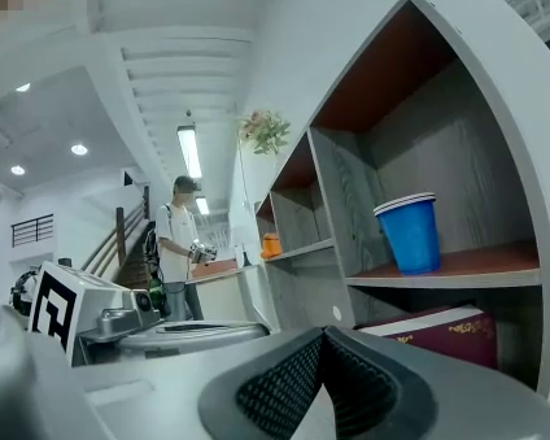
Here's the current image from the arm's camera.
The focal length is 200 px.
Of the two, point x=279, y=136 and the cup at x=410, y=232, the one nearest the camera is the cup at x=410, y=232.
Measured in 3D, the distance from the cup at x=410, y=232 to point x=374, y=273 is 9.9 cm.
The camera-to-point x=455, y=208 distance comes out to 20.5 cm.
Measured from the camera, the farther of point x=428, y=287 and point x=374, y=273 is point x=374, y=273.
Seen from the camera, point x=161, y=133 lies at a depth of 246.3 cm.
